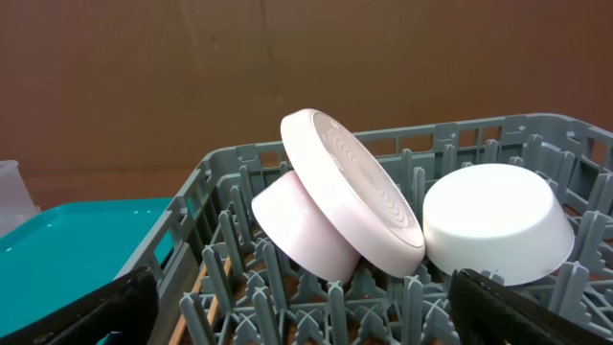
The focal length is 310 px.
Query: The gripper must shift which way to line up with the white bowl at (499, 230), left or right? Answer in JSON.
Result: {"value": "right"}
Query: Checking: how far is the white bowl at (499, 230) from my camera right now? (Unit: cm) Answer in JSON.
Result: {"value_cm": 22.7}
